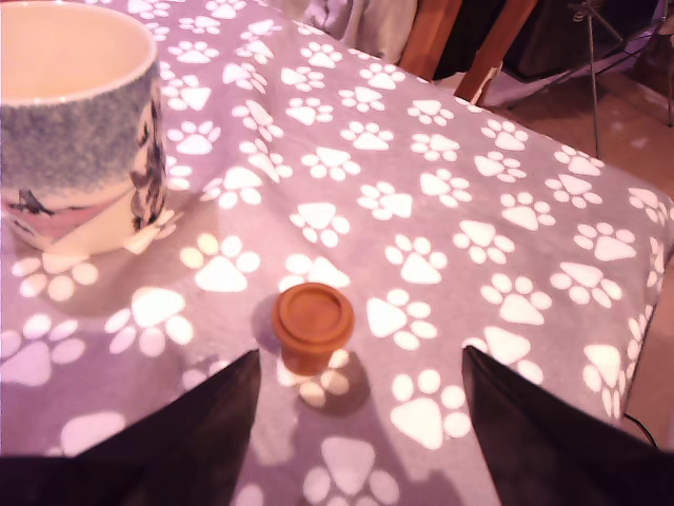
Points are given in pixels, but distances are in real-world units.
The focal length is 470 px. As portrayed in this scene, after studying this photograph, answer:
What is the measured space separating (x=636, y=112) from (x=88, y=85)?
7.587ft

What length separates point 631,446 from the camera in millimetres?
77

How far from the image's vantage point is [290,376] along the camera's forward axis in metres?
0.187

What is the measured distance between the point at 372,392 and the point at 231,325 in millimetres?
64

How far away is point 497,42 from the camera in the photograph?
773 millimetres

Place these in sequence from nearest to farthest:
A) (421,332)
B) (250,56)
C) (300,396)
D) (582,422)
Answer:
1. (582,422)
2. (300,396)
3. (421,332)
4. (250,56)

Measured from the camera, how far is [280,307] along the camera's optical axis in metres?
0.171

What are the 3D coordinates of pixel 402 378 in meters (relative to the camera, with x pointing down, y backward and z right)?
(0.050, -0.194, 0.025)

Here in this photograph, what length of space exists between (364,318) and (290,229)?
5.9cm

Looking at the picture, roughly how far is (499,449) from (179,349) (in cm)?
12.7

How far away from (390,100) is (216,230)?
18.3cm

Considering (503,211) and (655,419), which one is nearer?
(655,419)

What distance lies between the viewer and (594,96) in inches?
64.12

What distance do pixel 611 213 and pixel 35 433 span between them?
30.6 cm

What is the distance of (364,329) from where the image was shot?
0.681 feet

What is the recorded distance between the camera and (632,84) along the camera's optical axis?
219.9cm

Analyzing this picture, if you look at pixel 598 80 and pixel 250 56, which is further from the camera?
pixel 598 80

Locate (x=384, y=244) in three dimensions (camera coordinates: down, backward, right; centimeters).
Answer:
(-0.7, -24.5, 2.3)

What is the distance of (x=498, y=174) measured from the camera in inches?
11.81

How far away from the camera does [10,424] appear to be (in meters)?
0.161

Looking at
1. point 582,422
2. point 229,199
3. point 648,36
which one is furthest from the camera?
point 648,36

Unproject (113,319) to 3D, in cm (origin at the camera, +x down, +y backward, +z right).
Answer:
(2.5, -19.0, -9.0)

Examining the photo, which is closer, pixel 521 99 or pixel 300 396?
pixel 300 396
